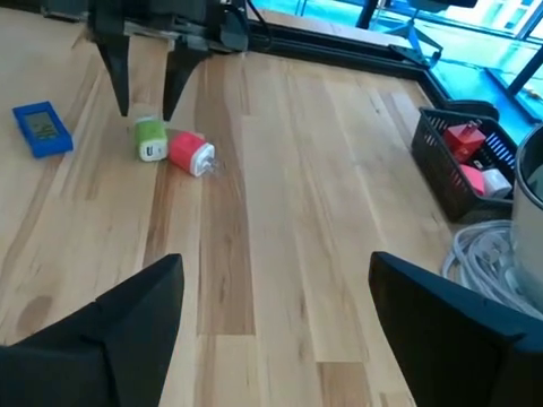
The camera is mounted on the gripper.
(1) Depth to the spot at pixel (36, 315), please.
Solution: 23.5 cm
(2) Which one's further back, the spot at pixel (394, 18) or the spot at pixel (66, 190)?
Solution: the spot at pixel (394, 18)
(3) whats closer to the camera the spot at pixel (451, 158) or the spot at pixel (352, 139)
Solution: the spot at pixel (451, 158)
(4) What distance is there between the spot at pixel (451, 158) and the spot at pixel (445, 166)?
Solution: 1.4 cm
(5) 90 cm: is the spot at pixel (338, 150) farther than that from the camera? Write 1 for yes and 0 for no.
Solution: 0
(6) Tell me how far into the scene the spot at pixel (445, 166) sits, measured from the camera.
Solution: 41.7 cm
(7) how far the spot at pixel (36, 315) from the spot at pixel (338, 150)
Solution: 35.0 cm
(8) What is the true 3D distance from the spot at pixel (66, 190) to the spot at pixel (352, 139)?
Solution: 33.5 cm
